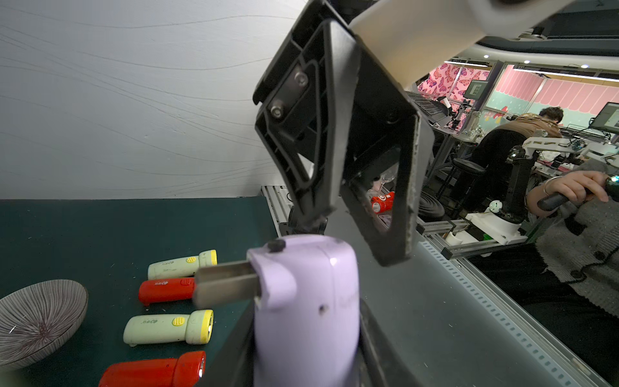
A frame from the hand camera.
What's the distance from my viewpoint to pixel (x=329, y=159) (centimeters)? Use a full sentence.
Relative to the camera, pixel (x=329, y=159) sits at a depth of 9.5 cm.

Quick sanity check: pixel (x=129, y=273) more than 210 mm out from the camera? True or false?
True

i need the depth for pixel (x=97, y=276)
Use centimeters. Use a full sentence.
In camera coordinates, pixel (x=97, y=276) has a depth of 41.1 cm.

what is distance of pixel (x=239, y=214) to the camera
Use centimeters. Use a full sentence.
In camera coordinates, pixel (x=239, y=214) has a depth of 64.5 cm.

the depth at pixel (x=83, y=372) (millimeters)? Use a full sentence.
The depth of pixel (x=83, y=372) is 302 mm.

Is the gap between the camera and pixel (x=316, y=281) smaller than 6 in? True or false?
True

